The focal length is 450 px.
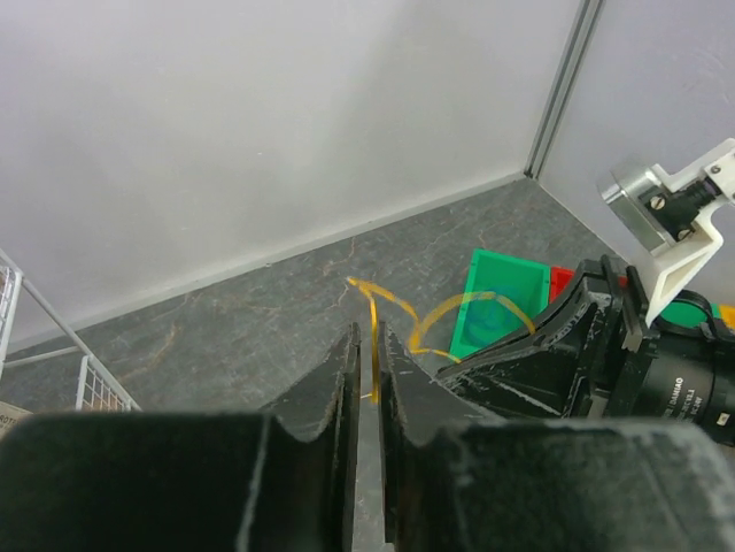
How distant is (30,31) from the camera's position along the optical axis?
1.503 ft

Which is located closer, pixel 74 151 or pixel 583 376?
pixel 583 376

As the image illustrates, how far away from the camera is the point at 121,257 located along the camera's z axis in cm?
68.4

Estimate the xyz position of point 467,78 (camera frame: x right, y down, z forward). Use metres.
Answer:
(0.158, -0.335, 0.758)

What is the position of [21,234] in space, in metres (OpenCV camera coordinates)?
(-0.468, -0.057, 0.590)

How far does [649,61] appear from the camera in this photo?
0.71m

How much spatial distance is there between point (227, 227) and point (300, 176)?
145 millimetres

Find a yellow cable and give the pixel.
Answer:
(400,306)

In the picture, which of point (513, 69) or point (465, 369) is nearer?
point (465, 369)

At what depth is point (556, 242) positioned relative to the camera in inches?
33.19

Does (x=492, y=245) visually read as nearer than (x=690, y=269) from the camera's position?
No

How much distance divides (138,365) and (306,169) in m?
0.39

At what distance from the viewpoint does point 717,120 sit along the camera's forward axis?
0.65 metres

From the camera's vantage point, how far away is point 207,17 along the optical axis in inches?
20.51

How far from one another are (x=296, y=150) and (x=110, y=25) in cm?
28.2

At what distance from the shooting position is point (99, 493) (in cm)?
3.0

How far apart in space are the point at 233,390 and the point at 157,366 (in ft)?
0.41

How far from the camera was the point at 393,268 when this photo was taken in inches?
31.19
